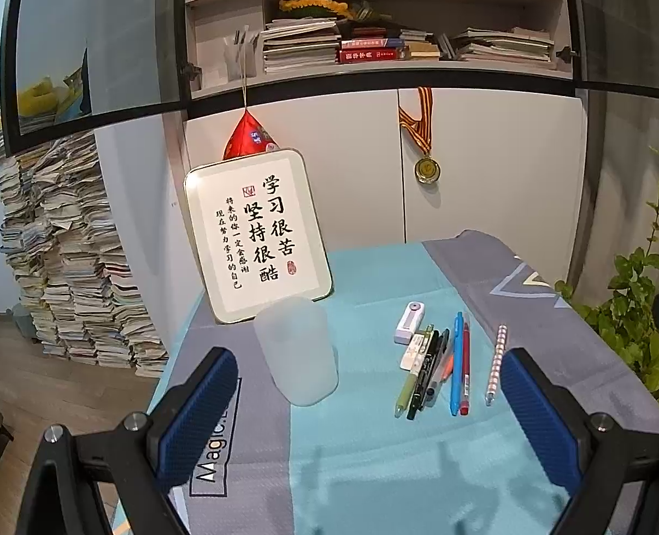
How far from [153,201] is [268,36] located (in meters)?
0.495

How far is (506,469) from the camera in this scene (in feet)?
0.745

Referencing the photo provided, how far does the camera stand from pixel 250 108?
2.296 feet

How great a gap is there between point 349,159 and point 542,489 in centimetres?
72.5

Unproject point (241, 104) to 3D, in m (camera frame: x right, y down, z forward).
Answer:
(-0.222, -0.385, 0.718)

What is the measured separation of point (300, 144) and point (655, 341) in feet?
2.952

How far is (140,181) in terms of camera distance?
72.5cm

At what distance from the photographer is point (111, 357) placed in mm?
1157

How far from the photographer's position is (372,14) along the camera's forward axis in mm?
696

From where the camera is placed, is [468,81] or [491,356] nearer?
[491,356]

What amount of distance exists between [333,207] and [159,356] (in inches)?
33.65

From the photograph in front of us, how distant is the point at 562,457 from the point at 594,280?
1.102 meters

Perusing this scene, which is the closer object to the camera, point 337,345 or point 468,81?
point 337,345

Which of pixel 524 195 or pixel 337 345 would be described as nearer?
pixel 337 345

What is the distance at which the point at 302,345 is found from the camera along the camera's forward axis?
0.305 m

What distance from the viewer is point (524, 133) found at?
689 mm

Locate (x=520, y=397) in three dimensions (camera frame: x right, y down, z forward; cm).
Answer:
(5.8, 4.1, 8.6)

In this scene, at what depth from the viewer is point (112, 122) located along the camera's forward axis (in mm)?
460

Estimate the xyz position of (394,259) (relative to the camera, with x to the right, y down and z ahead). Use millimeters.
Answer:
(119, -16, 611)

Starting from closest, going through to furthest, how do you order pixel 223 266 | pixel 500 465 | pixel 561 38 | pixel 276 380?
pixel 500 465, pixel 276 380, pixel 223 266, pixel 561 38

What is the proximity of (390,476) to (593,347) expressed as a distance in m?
0.300

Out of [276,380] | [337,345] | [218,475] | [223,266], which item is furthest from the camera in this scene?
[223,266]

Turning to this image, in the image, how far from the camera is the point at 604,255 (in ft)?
2.524
